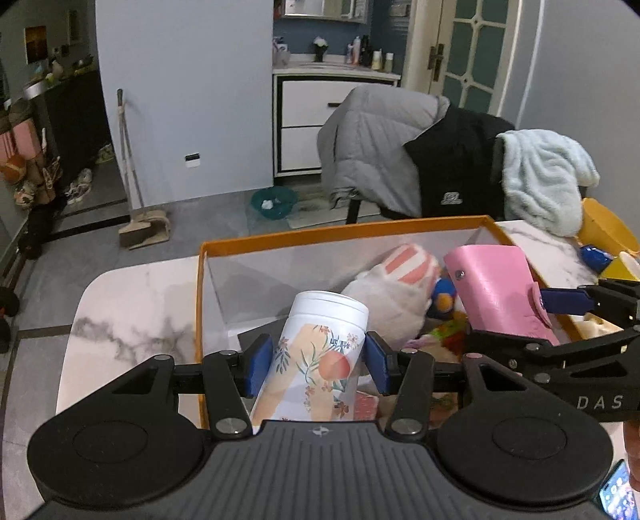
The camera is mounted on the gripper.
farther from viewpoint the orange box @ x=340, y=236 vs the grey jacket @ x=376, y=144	grey jacket
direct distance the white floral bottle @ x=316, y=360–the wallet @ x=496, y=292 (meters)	0.109
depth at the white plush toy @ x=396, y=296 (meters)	0.243
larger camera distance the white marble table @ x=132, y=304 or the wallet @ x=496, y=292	white marble table
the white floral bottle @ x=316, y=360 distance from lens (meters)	0.129
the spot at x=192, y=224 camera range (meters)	1.564
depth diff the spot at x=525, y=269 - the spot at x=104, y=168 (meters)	-1.993
